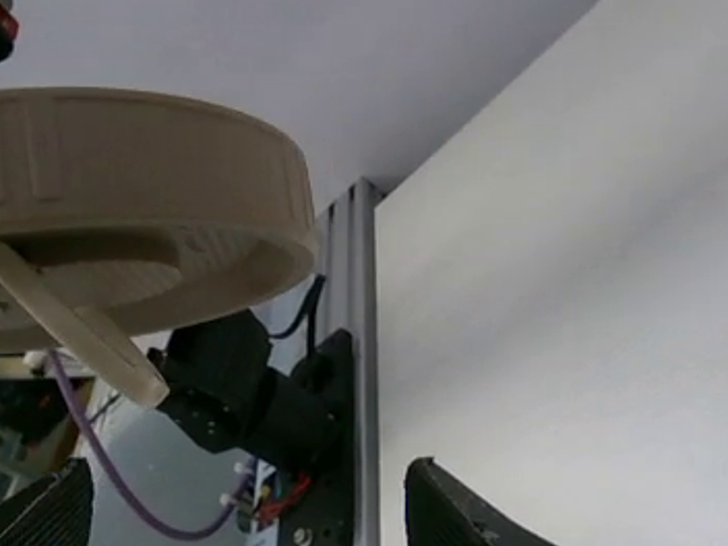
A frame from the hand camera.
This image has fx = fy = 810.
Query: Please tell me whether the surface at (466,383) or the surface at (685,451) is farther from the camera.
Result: surface at (466,383)
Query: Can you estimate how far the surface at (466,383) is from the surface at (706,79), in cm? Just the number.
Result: 21.7
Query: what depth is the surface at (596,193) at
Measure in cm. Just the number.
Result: 51.1
